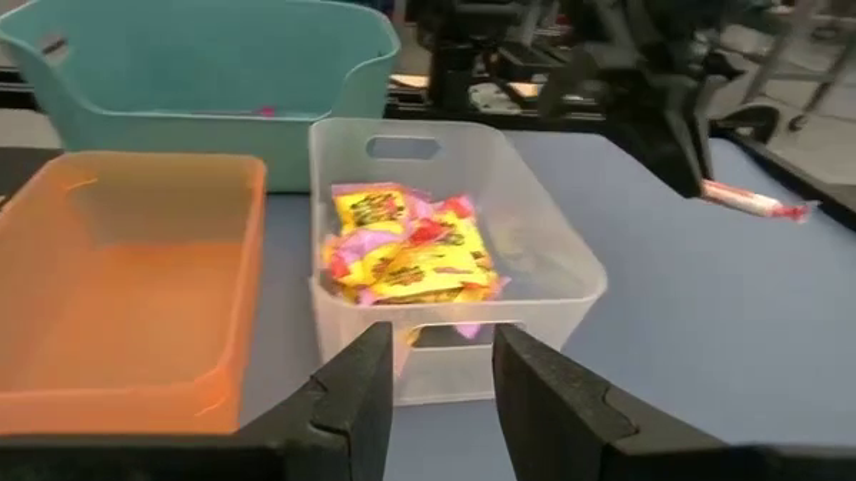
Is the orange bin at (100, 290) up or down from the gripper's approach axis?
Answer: down
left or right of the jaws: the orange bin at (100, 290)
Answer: left
